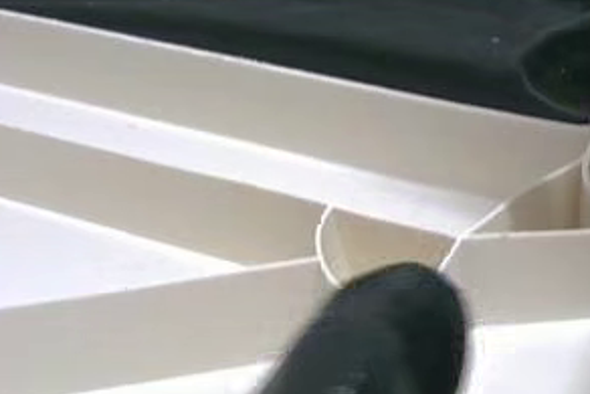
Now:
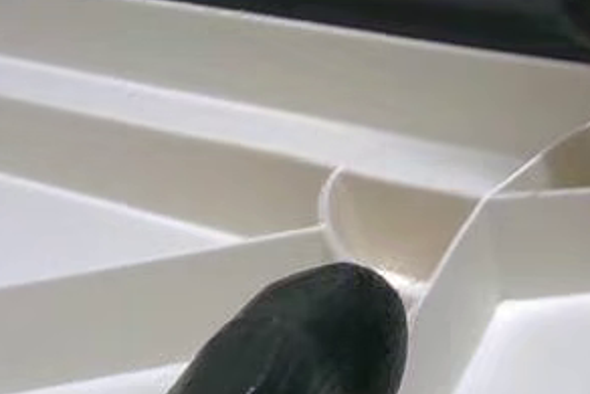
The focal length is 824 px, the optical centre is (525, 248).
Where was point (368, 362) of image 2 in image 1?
on the gripper
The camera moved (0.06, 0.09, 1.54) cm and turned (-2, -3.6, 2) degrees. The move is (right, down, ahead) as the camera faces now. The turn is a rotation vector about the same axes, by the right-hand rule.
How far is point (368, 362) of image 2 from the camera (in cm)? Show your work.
Same point in image 1: it moves with the camera, so can't triangulate
Depth by eye: about 8.8 cm
